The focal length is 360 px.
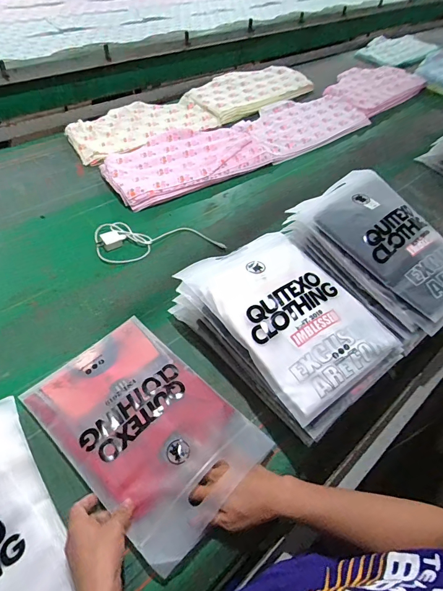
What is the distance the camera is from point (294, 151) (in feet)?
3.934

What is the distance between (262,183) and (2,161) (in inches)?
31.25

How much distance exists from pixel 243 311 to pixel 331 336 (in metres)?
0.151

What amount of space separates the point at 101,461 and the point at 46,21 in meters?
2.462

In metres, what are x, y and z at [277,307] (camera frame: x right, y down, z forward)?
(0.096, 0.021, 0.610)

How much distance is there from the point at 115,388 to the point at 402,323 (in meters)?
0.526

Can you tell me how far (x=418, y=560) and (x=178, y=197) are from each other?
889 mm

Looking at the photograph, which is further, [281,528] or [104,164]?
[104,164]

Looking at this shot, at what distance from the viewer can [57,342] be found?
0.695m

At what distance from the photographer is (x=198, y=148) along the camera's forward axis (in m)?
1.109

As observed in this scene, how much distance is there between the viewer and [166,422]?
1.936 ft

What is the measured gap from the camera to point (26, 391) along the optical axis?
24.15 inches

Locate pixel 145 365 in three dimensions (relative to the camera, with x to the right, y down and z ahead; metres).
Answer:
(-0.137, 0.127, 0.647)

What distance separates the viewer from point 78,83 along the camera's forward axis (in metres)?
1.710

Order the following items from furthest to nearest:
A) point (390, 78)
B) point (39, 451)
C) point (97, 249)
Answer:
point (390, 78) → point (97, 249) → point (39, 451)

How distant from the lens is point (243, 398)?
0.653 m

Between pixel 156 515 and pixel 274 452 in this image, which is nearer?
pixel 156 515

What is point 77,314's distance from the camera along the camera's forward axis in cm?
74.2

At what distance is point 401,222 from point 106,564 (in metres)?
0.717

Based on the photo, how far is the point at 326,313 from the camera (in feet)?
2.007

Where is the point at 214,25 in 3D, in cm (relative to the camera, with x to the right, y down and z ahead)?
(-4.4, -166.3, 220.0)

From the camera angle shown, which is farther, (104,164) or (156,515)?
(104,164)

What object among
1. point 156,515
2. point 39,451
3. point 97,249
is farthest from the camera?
point 97,249
